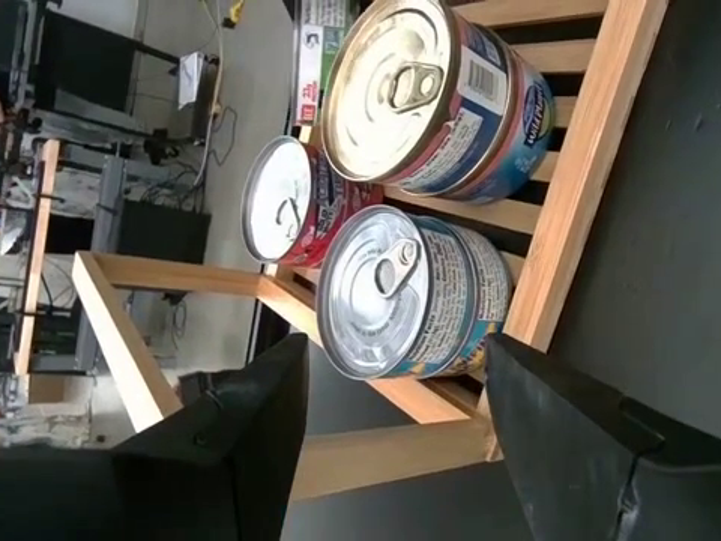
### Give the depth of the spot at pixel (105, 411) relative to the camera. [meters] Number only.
3.67

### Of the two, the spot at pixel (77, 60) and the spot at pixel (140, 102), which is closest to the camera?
spot at pixel (77, 60)

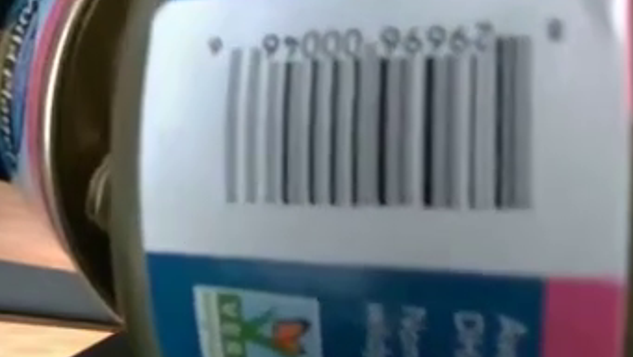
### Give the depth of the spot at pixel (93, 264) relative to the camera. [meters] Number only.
0.09

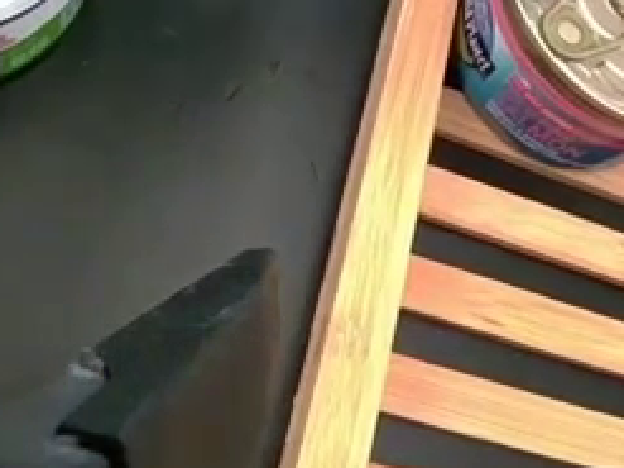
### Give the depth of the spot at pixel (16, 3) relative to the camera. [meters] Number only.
0.19

